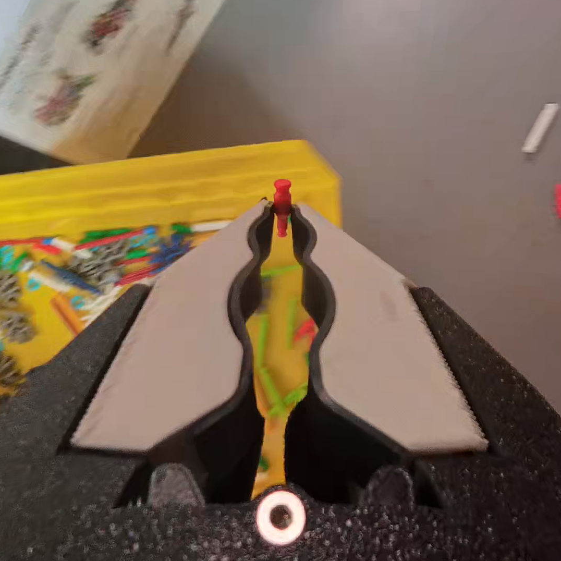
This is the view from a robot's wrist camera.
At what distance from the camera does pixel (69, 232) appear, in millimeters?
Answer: 317
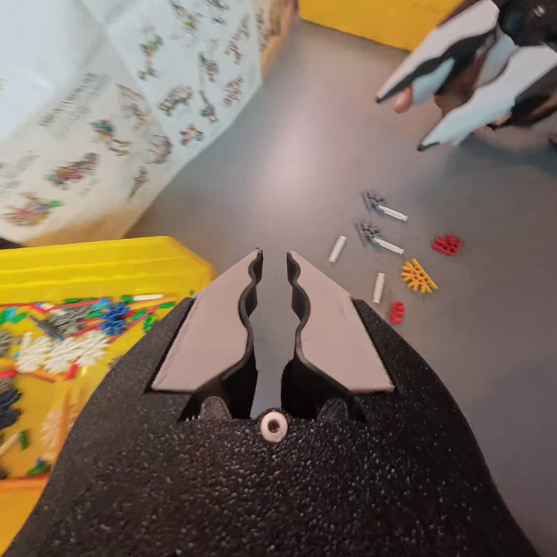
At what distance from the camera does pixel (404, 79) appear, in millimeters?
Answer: 199
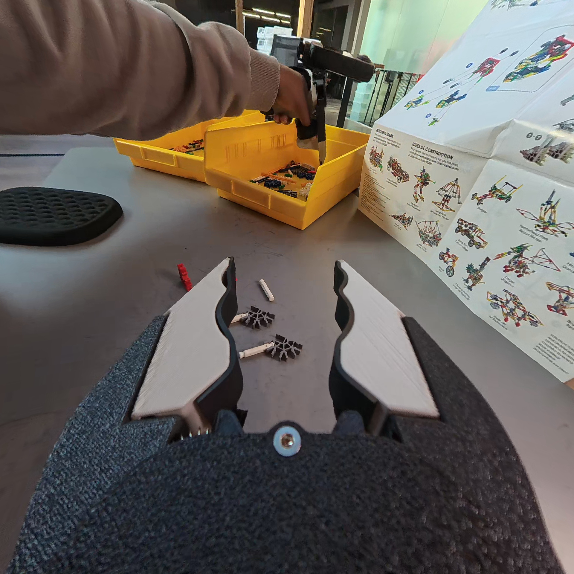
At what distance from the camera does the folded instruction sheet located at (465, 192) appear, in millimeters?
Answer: 282
